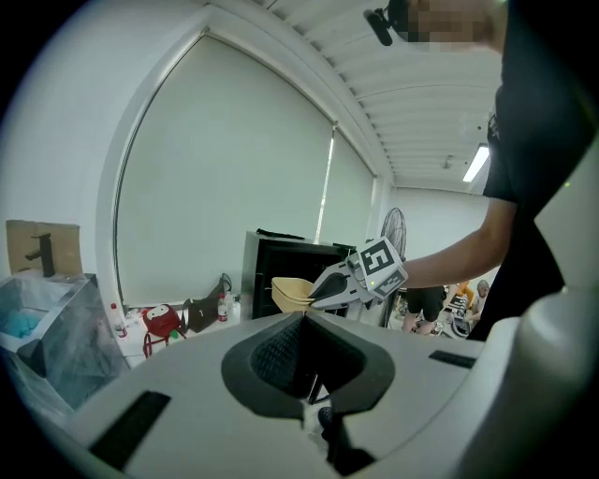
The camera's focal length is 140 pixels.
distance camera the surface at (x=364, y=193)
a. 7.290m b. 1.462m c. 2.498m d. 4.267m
c
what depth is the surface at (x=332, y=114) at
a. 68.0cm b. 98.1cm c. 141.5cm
c
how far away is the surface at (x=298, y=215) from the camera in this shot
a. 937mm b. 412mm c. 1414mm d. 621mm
c
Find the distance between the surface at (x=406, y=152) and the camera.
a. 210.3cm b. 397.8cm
a
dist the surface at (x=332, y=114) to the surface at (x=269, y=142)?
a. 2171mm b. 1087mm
b
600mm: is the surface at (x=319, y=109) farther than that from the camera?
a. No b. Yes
b
